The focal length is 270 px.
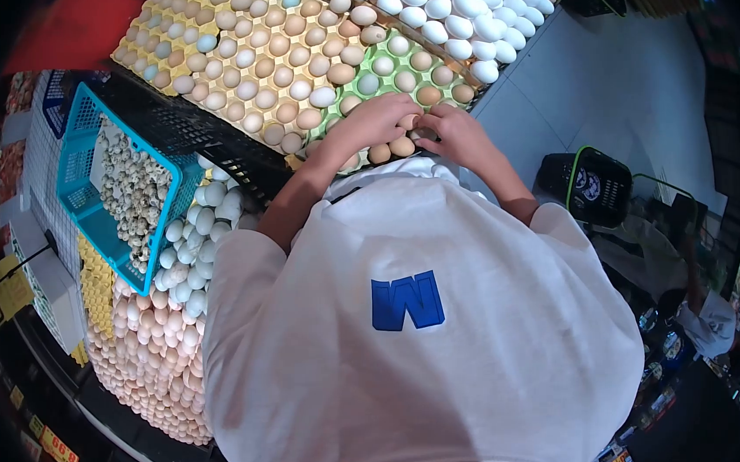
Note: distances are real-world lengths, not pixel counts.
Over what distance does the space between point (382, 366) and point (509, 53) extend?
0.502m

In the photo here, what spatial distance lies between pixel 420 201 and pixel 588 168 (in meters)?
1.538

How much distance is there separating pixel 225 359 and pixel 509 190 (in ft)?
1.260

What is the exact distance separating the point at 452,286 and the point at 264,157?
1.429 feet

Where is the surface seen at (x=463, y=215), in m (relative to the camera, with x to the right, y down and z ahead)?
(0.087, -0.015, 0.239)

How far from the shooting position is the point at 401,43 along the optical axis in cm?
39.2

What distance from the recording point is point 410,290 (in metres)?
0.205

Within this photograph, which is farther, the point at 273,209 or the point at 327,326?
the point at 273,209

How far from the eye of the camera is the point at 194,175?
0.472m

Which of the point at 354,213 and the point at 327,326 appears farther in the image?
the point at 354,213

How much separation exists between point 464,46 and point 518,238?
0.368 metres

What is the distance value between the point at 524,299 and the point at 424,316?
0.075 m

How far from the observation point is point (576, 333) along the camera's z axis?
128 millimetres

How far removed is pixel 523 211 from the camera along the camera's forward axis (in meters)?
0.333

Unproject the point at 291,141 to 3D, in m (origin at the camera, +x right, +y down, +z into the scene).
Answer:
(-0.136, -0.154, 0.430)

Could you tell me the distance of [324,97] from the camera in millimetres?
408

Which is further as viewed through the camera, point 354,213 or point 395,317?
point 354,213

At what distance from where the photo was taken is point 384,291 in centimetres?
20.8

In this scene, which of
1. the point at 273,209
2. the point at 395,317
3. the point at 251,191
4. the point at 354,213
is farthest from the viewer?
the point at 251,191

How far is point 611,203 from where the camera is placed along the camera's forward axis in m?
1.079

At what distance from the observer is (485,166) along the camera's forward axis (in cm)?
33.2

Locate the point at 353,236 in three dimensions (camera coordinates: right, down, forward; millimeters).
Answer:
(-17, 6, 289)

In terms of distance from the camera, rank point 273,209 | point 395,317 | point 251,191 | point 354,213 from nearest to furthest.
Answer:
point 395,317
point 354,213
point 273,209
point 251,191
